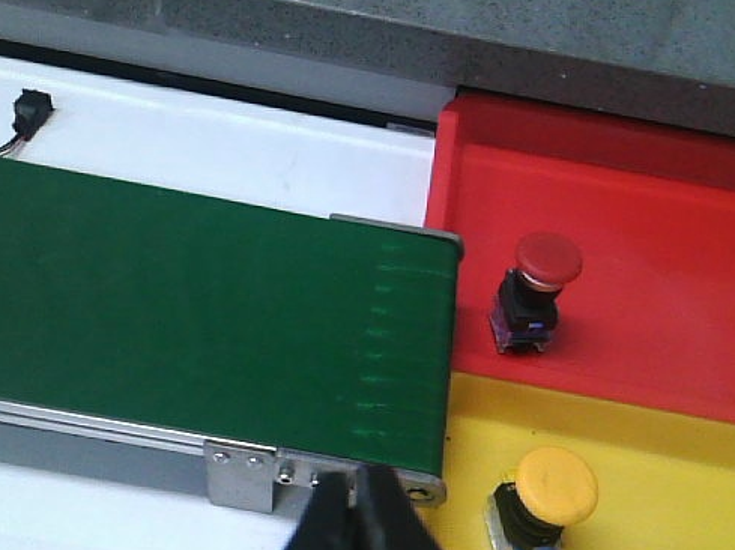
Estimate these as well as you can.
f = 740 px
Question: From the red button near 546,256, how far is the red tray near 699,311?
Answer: 15.6 centimetres

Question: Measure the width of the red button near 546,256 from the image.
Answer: 3.6 centimetres

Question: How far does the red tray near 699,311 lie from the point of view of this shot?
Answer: 50.0 centimetres

